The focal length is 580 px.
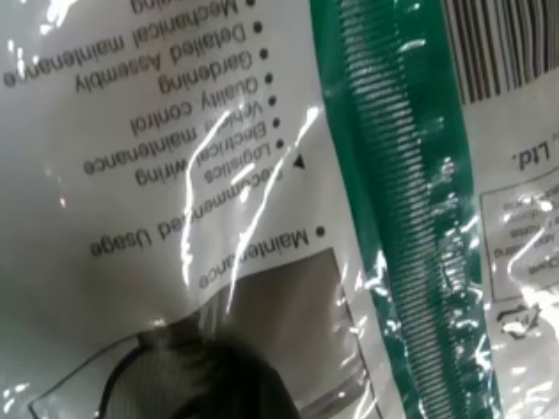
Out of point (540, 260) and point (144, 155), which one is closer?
point (144, 155)

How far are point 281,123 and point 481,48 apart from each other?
0.036 m

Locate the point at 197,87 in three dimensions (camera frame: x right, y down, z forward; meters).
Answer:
(-0.012, -0.018, 0.083)

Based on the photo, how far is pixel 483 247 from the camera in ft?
0.340

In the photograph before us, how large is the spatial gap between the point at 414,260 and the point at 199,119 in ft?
0.143

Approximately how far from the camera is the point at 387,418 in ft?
0.340

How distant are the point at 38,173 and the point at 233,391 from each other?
1.66 inches

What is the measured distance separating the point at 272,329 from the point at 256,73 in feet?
0.131

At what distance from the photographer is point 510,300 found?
4.25 inches

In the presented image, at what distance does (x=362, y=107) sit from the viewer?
0.297ft

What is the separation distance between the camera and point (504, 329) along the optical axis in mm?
109

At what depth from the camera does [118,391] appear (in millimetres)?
87

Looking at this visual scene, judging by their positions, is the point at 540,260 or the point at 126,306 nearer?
the point at 126,306

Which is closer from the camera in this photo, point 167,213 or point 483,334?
point 167,213

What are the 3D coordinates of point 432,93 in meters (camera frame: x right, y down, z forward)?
(0.024, -0.019, 0.093)

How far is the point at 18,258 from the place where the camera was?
80 mm

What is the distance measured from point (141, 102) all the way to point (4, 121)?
18 millimetres

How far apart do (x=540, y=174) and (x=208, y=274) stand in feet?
0.201

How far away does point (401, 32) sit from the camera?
8.9 centimetres

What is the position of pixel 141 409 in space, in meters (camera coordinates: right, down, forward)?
(-0.021, 0.031, 0.089)

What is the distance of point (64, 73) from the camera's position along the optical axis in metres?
0.076
